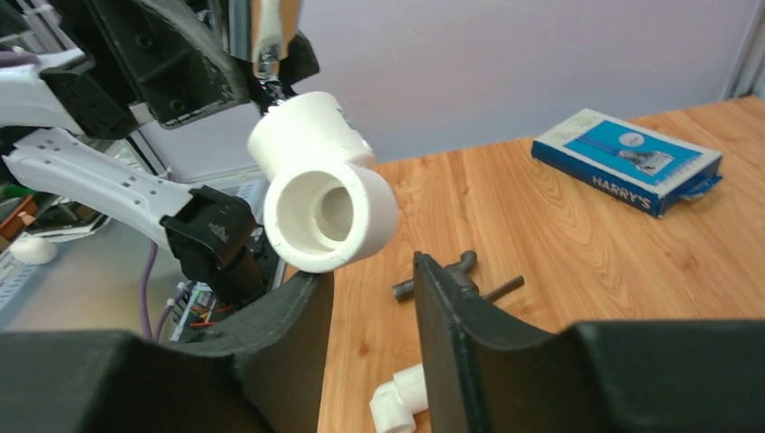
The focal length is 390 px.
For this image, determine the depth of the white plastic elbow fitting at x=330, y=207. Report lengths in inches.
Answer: 5.1
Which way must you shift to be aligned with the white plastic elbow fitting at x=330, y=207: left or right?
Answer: left
